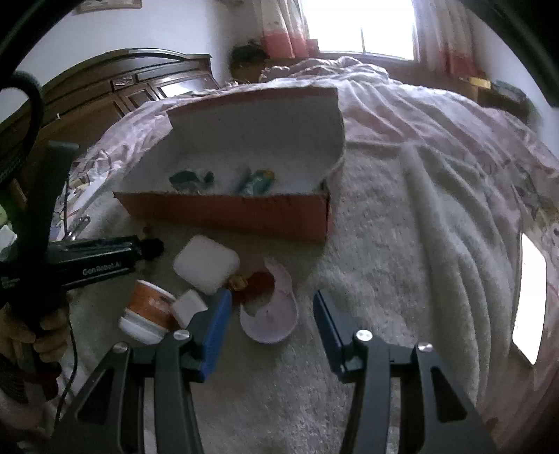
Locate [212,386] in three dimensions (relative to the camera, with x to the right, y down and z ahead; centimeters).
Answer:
(-4.2, 10.6, 12.4)

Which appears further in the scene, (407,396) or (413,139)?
(413,139)

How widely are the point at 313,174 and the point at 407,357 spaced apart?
0.696 feet

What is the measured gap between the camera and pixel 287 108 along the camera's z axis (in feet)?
0.797

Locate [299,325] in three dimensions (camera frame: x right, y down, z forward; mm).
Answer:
(21, 62, 143)

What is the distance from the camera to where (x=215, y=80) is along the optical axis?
5.017ft

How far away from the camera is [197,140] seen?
0.328 meters

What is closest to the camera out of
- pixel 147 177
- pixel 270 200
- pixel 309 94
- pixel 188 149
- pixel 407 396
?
pixel 407 396

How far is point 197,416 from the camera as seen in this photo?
0.358ft

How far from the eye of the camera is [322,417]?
9.9 centimetres

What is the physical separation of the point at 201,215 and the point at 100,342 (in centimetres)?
18.0

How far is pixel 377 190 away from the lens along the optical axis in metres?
0.209

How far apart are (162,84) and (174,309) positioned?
1.573m

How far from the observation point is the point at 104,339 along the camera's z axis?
15.5cm

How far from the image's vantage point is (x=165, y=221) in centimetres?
24.0

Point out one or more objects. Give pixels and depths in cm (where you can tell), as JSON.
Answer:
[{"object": "dark wooden headboard", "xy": [114, 86]}, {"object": "lilac curved shell", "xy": [270, 310], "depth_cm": 15.3}, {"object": "window", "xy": [356, 24]}, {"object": "white towel", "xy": [384, 279], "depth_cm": 14.9}, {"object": "open orange cardboard box", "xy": [223, 212], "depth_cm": 18.6}, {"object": "pink bedspread", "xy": [436, 122], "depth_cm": 28.1}]

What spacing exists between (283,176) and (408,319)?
197 mm

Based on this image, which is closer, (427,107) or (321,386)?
(321,386)
